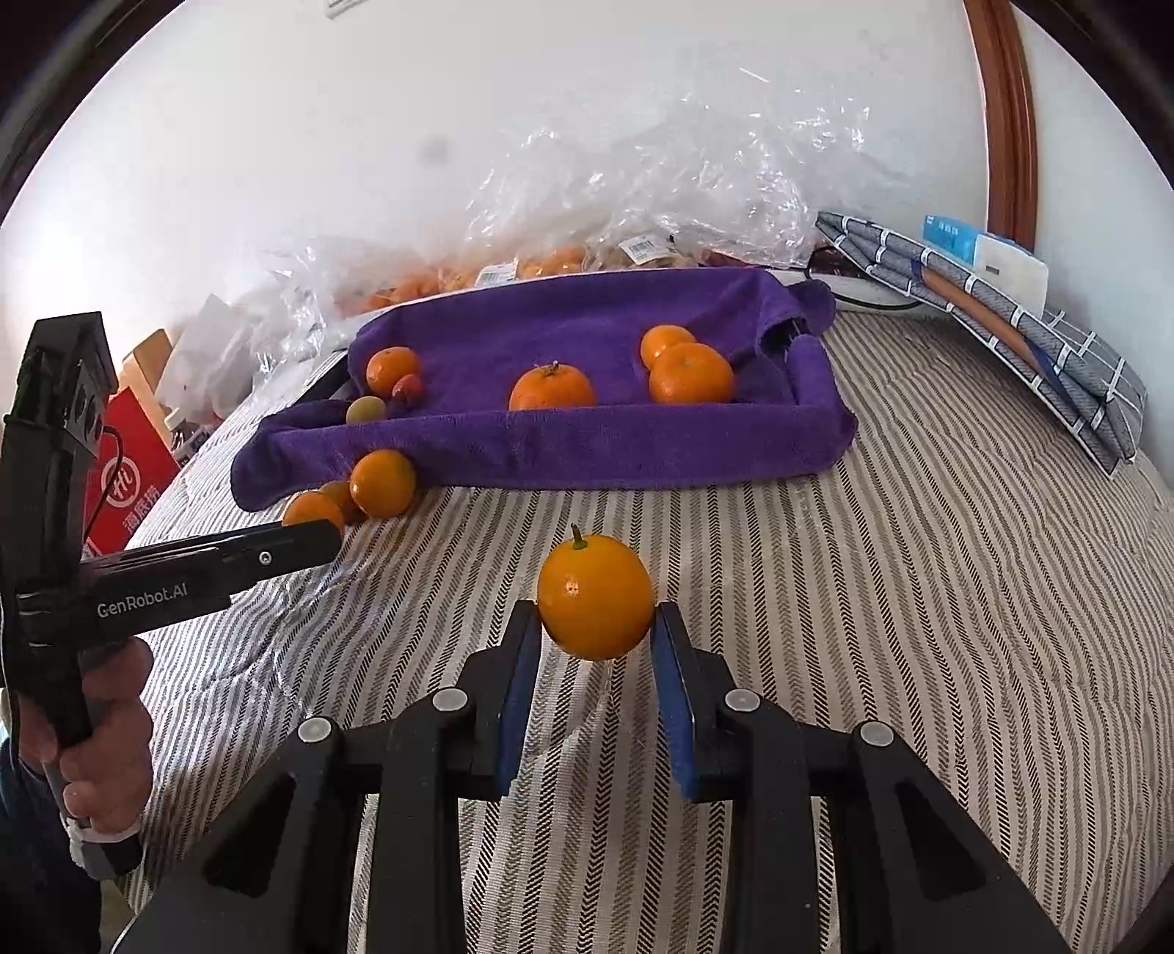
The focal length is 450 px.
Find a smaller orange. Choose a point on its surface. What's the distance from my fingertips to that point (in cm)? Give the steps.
Where the fingertips would meet: at (599, 624), depth ≈ 12.9 cm
Smaller orange: at (595, 596), depth ≈ 10.6 cm
Forward = object depth − fingertip depth = 10.6 − 12.9 = -2.3 cm
Right of the fingertips ≈ -0.1 cm
Down from the fingertips ≈ -1.3 cm
Distance = √(forward² + right² + down²) = √((-2.3)² + (-0.1)² + (-1.3)²) = 2.6 cm
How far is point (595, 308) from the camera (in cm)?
33.5
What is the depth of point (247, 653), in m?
0.15
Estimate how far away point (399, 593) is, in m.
0.18
